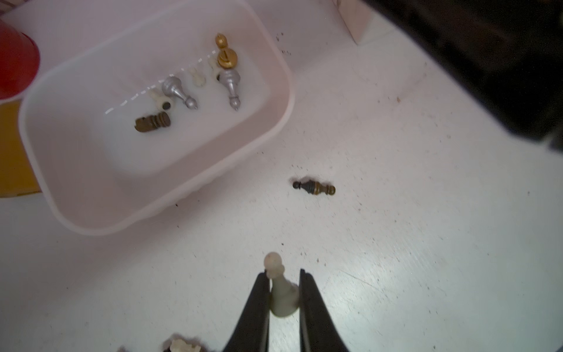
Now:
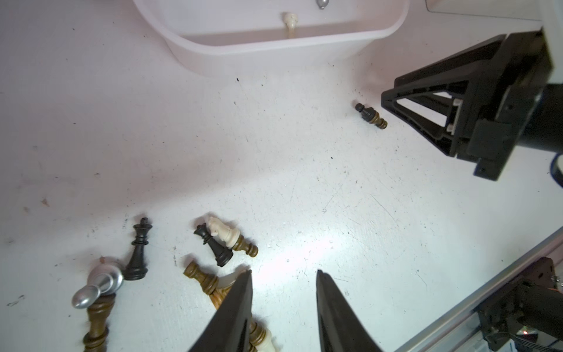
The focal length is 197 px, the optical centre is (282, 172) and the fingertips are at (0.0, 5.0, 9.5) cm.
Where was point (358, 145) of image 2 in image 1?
[310, 220]
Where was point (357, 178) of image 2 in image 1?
[317, 256]
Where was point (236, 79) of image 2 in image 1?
[175, 205]
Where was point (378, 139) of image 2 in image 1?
[332, 206]
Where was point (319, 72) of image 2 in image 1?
[249, 165]
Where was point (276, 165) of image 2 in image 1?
[226, 269]
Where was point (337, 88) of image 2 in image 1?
[271, 172]
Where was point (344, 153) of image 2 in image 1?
[296, 234]
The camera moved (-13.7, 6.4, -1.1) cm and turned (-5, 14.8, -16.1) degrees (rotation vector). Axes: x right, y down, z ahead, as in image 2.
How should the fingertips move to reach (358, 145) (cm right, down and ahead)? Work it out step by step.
Same point in image 1: (310, 220)
Lens distortion: small
With the camera's turn undone = (310, 220) rotated by (5, -14.8, 16.1) degrees = (248, 201)
Shift in x = 248 - 358 = -110 px
Pixels from centre = 248 - 282 = -34 px
Depth = (focal length * move right - pixels from centre * move ahead) / shift = (197 * (-13.7) - (-34) * (-1.1)) / (-110) = (-2698.9 - 37.4) / (-110) = -2736.3 / (-110) = 24.9 cm
Right of the camera = (x - centre x) * depth / focal length = (358 - 282) * 24.9 / 197 = 9.6 cm
Down from the camera = (y - centre y) * depth / focal length = (145 - 172) * 24.9 / 197 = -3.4 cm
From the fingertips = (right, down, depth) - fingertips = (9.6, -3.4, 24.9) - (0.0, 5.0, 9.5) = (9.6, -8.4, 15.4) cm
Between the fingers? no
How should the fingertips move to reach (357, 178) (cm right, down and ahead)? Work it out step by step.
Same point in image 1: (317, 256)
Lens distortion: small
With the camera's turn undone = (317, 256) rotated by (5, -14.8, 16.1) degrees = (244, 236)
Shift in x = 244 - 357 = -113 px
Pixels from centre = 244 - 282 = -38 px
Depth = (focal length * move right - pixels from centre * move ahead) / shift = (197 * (-13.7) - (-38) * (-1.1)) / (-113) = (-2698.9 - 41.8) / (-113) = -2740.7 / (-113) = 24.3 cm
Right of the camera = (x - centre x) * depth / focal length = (357 - 282) * 24.3 / 197 = 9.3 cm
Down from the camera = (y - centre y) * depth / focal length = (178 - 172) * 24.3 / 197 = 0.7 cm
From the fingertips = (right, down, depth) - fingertips = (9.3, 0.7, 24.3) - (0.0, 5.0, 9.5) = (9.3, -4.3, 14.8) cm
Between the fingers? no
